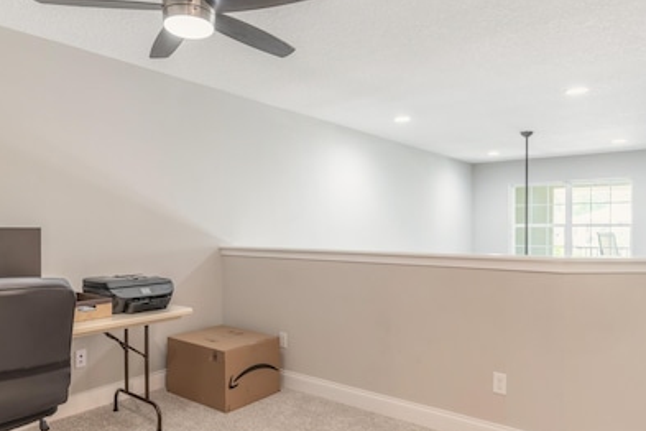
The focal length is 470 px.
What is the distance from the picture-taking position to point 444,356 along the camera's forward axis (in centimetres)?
291

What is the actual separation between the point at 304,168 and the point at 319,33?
6.94 ft

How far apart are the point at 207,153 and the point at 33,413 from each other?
2499mm

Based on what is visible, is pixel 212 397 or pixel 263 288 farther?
pixel 263 288

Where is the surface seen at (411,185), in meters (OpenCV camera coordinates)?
(1.23, -0.42, 6.68)

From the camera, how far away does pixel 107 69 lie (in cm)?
327

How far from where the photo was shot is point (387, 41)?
3037 mm

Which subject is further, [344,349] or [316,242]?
[316,242]

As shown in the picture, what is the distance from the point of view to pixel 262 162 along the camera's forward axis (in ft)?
14.6

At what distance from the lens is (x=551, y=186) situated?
306 inches

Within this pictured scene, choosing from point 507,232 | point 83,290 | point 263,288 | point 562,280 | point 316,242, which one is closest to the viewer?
point 562,280

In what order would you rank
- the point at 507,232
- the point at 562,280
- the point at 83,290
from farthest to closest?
the point at 507,232, the point at 83,290, the point at 562,280

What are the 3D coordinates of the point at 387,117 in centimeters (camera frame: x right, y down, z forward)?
(66, -102, 502)

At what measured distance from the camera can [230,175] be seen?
13.6 ft

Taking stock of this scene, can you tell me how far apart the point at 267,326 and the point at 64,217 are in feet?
5.46

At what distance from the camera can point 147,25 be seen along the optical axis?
278cm

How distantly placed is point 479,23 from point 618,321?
5.89ft

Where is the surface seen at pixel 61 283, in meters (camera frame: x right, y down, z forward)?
(-1.00, 0.26, 1.78)

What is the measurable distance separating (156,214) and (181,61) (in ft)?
3.71

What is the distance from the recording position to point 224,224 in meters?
4.07

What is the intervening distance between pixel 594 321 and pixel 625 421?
1.86 ft

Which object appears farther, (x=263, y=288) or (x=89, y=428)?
(x=263, y=288)

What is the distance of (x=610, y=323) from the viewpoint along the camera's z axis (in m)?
2.52
